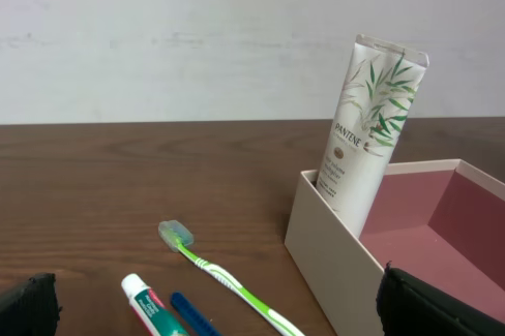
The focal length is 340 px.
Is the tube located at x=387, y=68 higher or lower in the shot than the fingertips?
higher
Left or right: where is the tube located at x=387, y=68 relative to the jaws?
right
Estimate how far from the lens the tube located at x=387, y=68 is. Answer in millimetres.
228 mm
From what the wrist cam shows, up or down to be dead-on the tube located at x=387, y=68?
up
